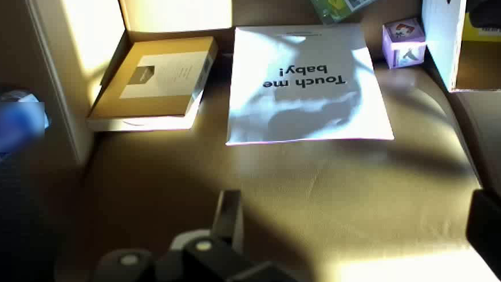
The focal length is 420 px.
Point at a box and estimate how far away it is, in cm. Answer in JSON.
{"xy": [403, 34], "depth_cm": 76.1}
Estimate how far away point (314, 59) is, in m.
0.70
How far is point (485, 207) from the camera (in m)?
0.15
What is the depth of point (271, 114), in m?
0.61
